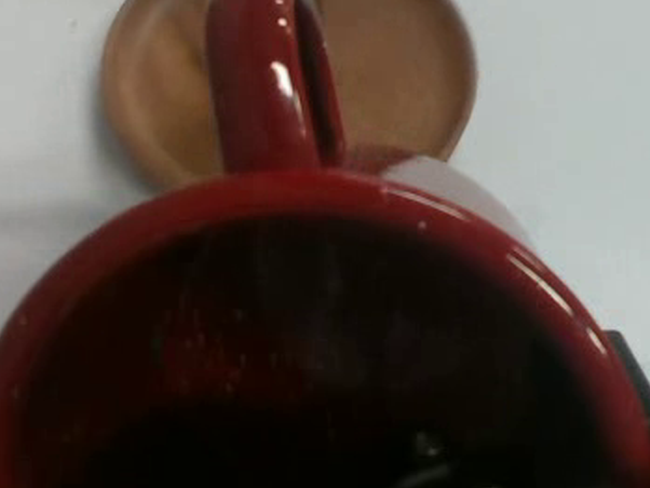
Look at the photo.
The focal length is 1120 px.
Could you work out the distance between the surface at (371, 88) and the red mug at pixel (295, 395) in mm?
270
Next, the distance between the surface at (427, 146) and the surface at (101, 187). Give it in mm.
126
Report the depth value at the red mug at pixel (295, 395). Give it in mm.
189
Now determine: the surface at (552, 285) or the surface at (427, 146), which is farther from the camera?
surface at (427, 146)
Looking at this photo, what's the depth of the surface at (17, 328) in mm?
145
